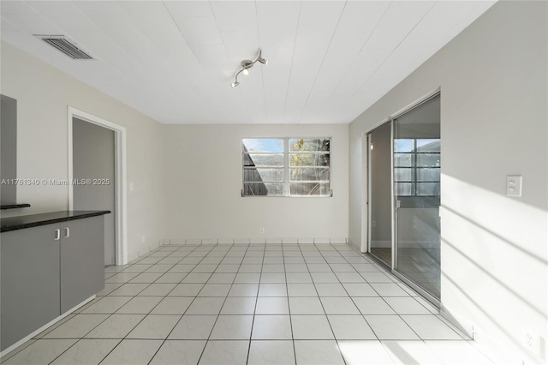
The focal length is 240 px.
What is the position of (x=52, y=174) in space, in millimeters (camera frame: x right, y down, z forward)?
(-2479, -91, 2645)

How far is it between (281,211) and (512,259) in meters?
3.96

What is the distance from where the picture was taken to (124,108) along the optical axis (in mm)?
3961

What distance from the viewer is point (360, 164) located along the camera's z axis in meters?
4.62

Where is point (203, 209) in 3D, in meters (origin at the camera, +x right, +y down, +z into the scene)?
(-1.58, 0.60, 5.28)

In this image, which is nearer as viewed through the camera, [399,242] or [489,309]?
[489,309]

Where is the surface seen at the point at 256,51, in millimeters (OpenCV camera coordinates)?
(-178, -1321, 2389)

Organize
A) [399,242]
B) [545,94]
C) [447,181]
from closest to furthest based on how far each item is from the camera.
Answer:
[545,94]
[447,181]
[399,242]

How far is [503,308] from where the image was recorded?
171cm

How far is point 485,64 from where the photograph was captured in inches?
72.6

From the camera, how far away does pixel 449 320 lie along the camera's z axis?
7.40ft

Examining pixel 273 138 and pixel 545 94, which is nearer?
pixel 545 94

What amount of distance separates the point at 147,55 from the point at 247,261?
3.25 metres

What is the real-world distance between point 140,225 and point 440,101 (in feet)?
16.2

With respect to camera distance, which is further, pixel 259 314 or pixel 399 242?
pixel 399 242

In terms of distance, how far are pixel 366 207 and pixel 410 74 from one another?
2.45 metres

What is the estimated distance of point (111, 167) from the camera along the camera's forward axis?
394 cm

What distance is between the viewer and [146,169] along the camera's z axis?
4648 mm

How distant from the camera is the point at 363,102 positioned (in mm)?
3896

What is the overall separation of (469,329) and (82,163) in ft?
17.2

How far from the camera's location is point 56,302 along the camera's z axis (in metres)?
2.20

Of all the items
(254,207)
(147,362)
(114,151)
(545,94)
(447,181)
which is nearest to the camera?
(545,94)

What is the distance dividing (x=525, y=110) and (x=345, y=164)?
3.74 m
